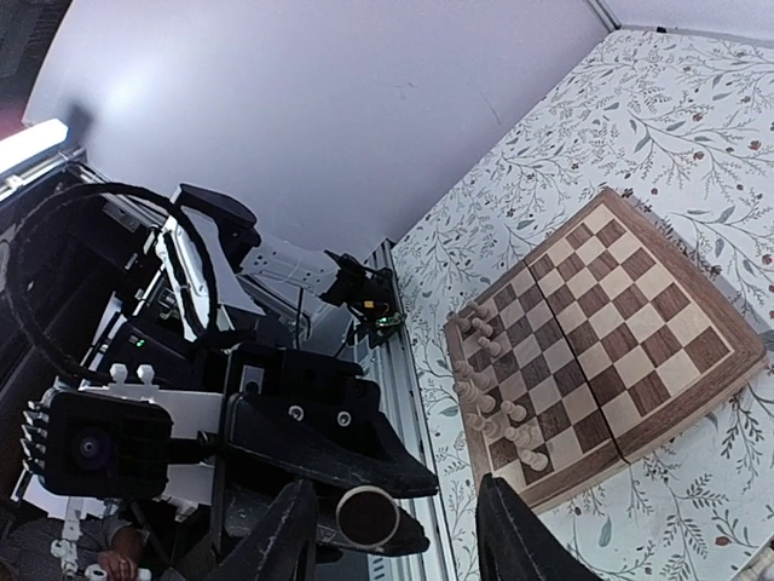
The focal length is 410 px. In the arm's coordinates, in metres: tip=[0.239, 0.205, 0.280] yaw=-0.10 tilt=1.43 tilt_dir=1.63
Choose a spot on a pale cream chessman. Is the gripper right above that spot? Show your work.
Pale cream chessman: at (492, 347)
Going straight down, the gripper lands at: (667, 561)
Offset right in the picture ≈ -0.089 m
Offset up in the picture ≈ 0.275 m
Picture right, in the arm's axes = (cos(yaw), sin(yaw)) = (cos(-0.10), sin(-0.10)) = (0.995, -0.100)
Picture up, in the arm's axes = (-sin(yaw), cos(yaw)) = (0.100, 0.995)
Move = offset right × picture right + offset up × picture up = -0.089 × (0.995, -0.100) + 0.275 × (0.100, 0.995) = (-0.061, 0.283) m
Goal = tip + move = (0.239, 0.205) + (-0.061, 0.283) = (0.178, 0.488) m
Distance to move = √((-0.061)² + 0.283²) = 0.289 m
Lined up (within 0.02 m)? 0.289 ≥ 0.02, so no
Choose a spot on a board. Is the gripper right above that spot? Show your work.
Board: at (622, 345)
Going straight down, the gripper lands at: (667, 561)
Offset right in the picture ≈ 0.038 m, after correcting for the viewing angle (in raw pixels, the point is left of the landing spot)
Offset up in the picture ≈ 0.185 m
Picture right, in the arm's axes = (cos(yaw), sin(yaw)) = (cos(-0.10), sin(-0.10)) = (0.995, -0.100)
Picture up, in the arm's axes = (-sin(yaw), cos(yaw)) = (0.100, 0.995)
Move = offset right × picture right + offset up × picture up = 0.038 × (0.995, -0.100) + 0.185 × (0.100, 0.995) = (0.056, 0.180) m
Goal = tip + move = (0.239, 0.205) + (0.056, 0.180) = (0.295, 0.385) m
Distance to move = √(0.056² + 0.180²) = 0.189 m
Lined up (within 0.02 m)? 0.189 ≥ 0.02, so no
